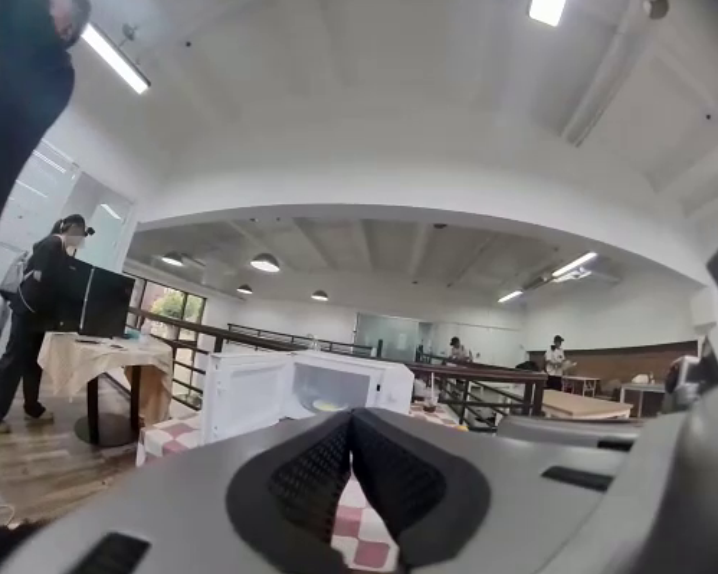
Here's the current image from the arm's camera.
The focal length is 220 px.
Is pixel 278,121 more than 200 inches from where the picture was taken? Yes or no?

No.

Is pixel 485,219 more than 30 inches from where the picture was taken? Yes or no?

Yes.

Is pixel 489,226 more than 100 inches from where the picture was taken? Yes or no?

No.

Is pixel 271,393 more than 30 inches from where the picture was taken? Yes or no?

No.

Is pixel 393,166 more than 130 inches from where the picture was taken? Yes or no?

No.

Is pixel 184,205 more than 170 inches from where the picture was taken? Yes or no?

No.

